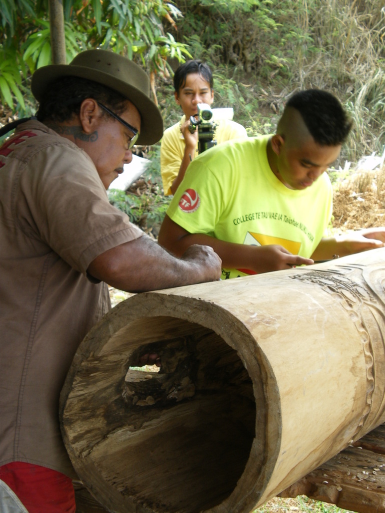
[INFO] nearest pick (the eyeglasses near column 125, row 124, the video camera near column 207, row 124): the eyeglasses
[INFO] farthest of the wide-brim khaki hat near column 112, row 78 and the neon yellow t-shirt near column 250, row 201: the neon yellow t-shirt
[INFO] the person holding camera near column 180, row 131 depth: 4.0 m
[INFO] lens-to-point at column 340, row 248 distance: 2.8 m
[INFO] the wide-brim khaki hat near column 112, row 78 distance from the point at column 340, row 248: 1.1 m
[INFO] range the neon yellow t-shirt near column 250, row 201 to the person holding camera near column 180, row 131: 1.5 m
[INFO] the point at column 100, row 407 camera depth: 2.0 m
